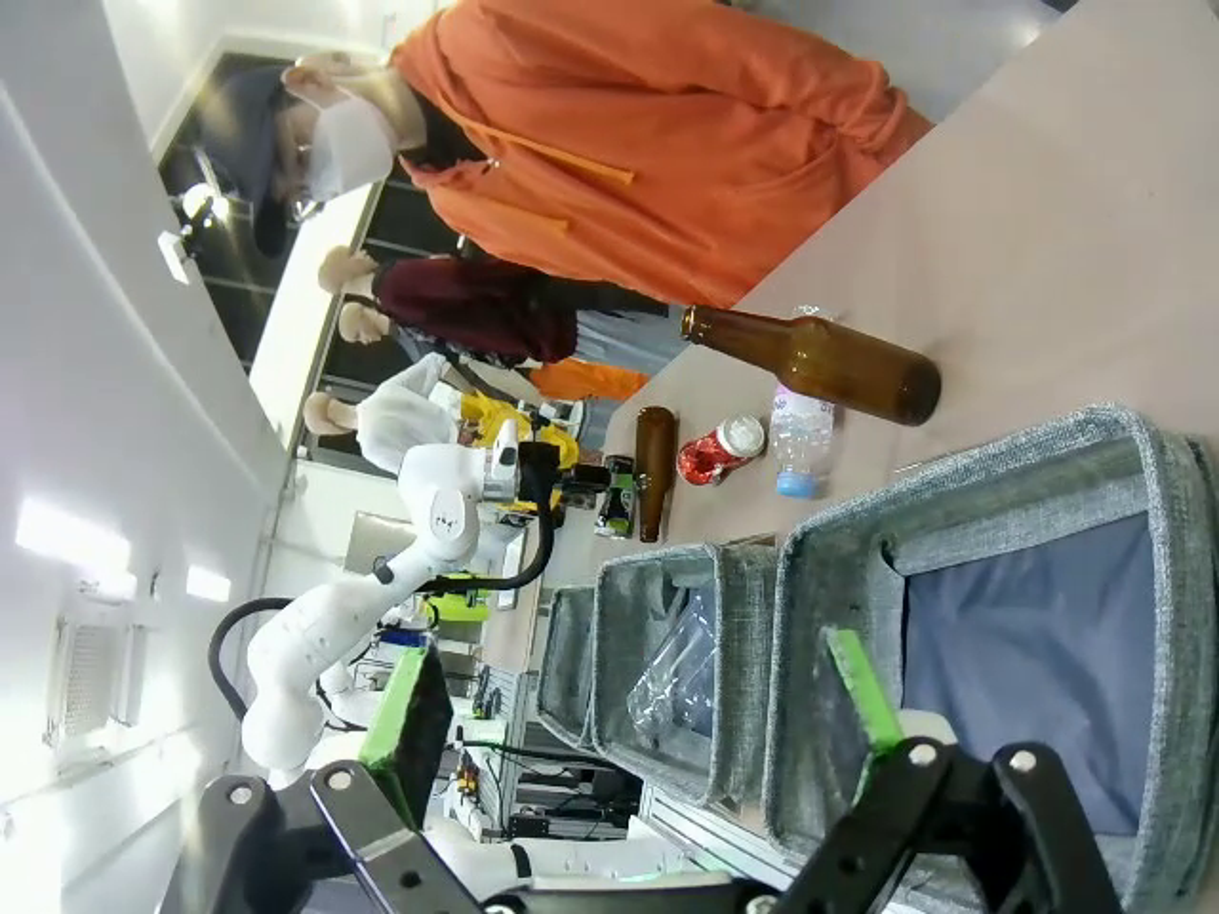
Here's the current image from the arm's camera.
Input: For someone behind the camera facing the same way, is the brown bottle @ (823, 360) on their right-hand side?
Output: yes
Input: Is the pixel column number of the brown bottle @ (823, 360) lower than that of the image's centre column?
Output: no
